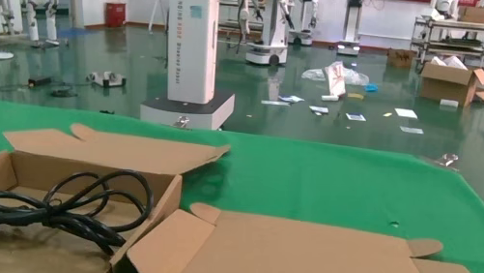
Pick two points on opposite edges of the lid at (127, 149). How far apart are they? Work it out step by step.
Physical span ≈ 30.9 cm
Edges: (5, 132), (212, 162)
Span in pixels = √((212 - 5)² + (162 - 132)²) = 209 px
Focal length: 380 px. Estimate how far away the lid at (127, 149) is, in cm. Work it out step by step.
Distance from the camera = focal length · physical span / span in pixels = 380 · 30.9 / 209 = 56.2 cm
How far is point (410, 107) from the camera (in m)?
4.181
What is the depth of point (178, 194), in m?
0.481
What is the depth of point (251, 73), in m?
5.096
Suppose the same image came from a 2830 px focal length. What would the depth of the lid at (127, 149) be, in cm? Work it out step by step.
Distance from the camera = focal length · physical span / span in pixels = 2830 · 30.9 / 209 = 418.4 cm
